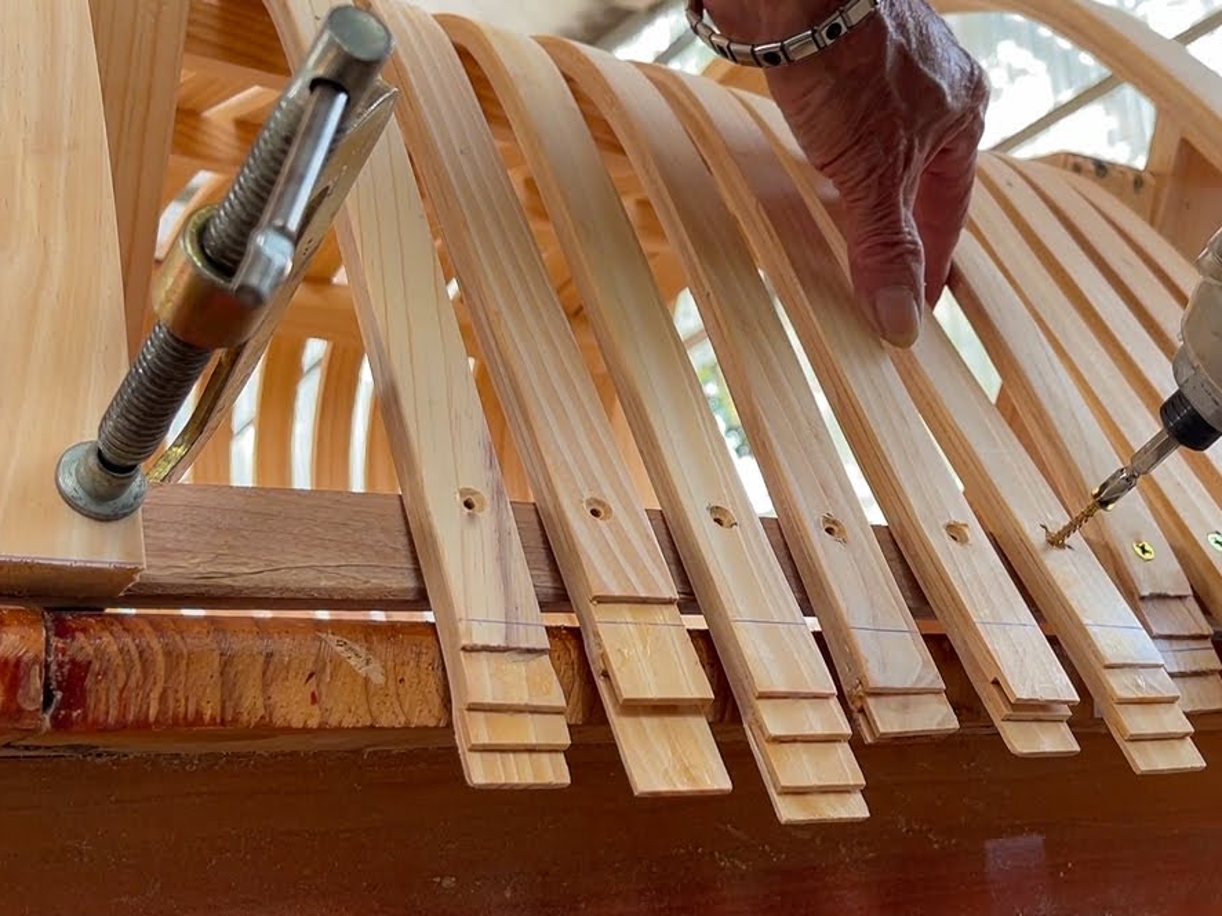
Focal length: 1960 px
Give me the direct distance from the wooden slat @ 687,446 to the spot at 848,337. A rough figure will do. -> 111 millimeters
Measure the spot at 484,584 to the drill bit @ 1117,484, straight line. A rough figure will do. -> 218 millimeters
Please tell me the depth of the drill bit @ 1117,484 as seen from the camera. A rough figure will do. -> 616 millimeters
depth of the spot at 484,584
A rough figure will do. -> 490 millimeters
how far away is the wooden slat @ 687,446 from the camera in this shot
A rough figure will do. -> 568 millimeters
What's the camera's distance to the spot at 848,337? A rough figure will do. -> 660 millimeters
